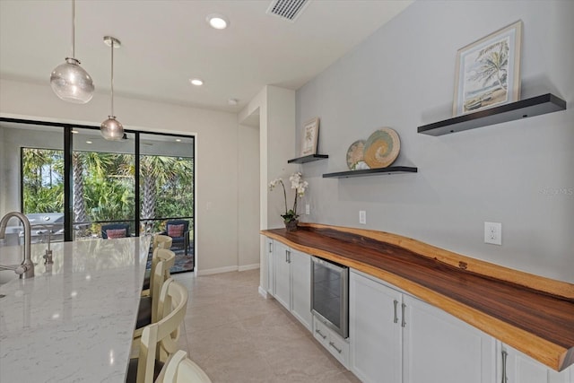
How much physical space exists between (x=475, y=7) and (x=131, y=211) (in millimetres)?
4730

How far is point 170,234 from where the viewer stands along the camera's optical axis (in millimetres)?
4656

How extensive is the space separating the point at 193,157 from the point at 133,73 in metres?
1.73

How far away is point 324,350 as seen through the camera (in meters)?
2.35

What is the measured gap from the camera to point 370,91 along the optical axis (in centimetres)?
249

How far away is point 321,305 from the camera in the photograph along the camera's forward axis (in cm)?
226

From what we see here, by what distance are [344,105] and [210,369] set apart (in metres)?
2.72

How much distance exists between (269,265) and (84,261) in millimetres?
1932

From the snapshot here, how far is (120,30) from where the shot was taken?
2.37m

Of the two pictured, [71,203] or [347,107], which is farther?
[71,203]

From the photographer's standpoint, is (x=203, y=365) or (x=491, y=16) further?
(x=203, y=365)

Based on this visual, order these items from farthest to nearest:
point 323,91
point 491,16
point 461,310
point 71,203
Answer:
point 71,203 → point 323,91 → point 491,16 → point 461,310

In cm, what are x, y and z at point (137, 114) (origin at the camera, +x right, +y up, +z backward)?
(-227, 117, -407)

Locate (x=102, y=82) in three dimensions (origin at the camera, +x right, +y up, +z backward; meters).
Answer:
(-2.38, 1.40, -3.45)

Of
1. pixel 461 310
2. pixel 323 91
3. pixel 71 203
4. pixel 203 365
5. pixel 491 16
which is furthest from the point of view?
pixel 71 203

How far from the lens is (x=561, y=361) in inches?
33.2

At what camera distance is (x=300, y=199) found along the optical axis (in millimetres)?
3617

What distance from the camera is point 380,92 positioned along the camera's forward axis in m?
2.38

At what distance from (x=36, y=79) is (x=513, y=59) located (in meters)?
4.79

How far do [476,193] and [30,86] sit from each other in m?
5.00

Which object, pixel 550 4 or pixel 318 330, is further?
pixel 318 330

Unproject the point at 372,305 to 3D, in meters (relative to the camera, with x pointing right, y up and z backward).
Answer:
(0.55, -0.73, -1.71)

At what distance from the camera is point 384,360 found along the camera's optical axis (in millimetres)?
1628
